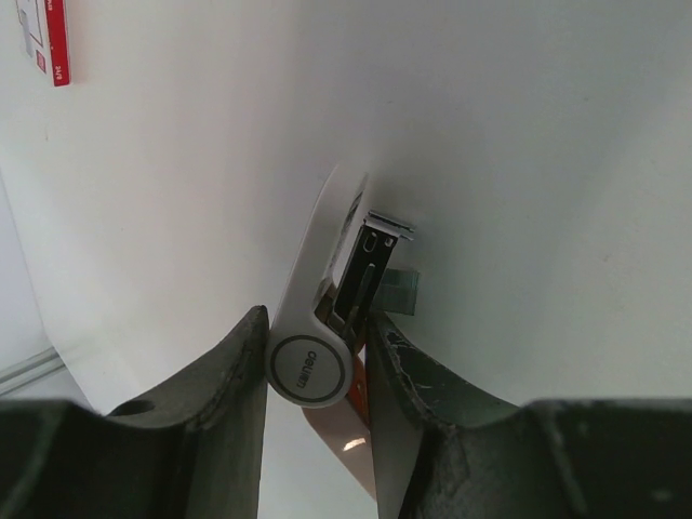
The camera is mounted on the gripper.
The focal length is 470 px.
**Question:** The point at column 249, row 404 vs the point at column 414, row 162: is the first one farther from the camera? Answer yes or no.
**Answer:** No

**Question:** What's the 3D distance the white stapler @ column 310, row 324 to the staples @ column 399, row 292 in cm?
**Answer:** 2.8 cm

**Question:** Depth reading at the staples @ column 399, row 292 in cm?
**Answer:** 13.5 cm

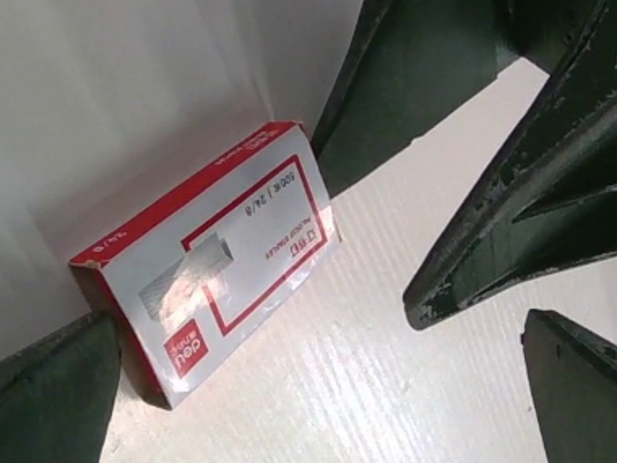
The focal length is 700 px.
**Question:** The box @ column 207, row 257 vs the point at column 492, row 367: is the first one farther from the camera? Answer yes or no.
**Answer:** No

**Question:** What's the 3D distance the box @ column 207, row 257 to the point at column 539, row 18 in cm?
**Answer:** 10.9 cm

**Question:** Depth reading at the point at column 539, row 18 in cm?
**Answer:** 18.6 cm

